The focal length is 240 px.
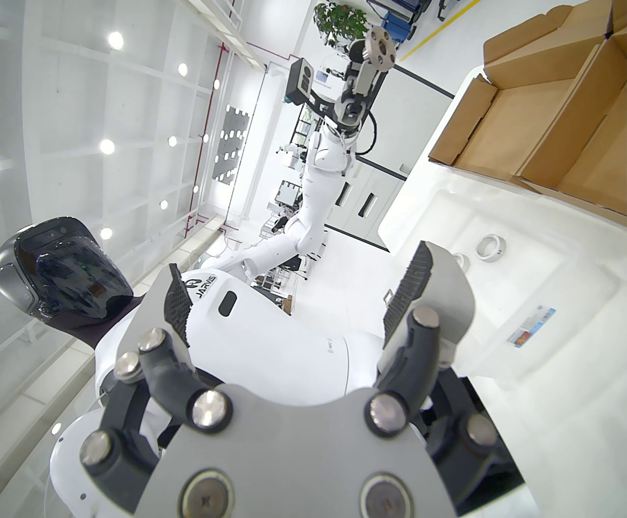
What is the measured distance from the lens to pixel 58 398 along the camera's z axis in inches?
133.45

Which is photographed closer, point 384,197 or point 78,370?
point 384,197

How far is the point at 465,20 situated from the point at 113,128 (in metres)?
4.90

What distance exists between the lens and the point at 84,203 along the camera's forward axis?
3601 mm

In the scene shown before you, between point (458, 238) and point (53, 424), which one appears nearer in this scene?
point (458, 238)

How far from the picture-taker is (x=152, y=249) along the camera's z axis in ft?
18.45

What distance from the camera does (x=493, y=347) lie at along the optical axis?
0.25 m

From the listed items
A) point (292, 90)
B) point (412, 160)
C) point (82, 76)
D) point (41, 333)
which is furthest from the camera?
point (41, 333)

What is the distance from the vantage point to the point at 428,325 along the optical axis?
0.240 ft

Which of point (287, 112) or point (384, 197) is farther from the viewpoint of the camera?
point (287, 112)

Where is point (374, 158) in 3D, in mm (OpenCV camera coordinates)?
(329, -414, 1025)

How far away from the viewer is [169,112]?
4.57 metres

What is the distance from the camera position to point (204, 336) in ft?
1.24

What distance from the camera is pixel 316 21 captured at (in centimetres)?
373.4

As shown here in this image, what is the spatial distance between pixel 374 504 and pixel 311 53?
713.6 cm

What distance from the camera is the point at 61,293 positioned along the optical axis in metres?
0.41

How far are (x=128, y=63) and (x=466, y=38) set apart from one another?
4.43 m

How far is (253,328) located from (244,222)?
21.451 ft

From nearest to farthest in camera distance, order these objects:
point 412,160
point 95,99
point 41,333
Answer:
point 412,160
point 95,99
point 41,333

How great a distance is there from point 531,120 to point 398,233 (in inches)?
17.54

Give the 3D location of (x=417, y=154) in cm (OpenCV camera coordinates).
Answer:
(51.7, -43.0, 101.2)

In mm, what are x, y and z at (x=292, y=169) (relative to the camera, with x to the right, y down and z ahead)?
(-216, -2149, 6142)

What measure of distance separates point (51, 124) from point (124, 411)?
14.267 feet
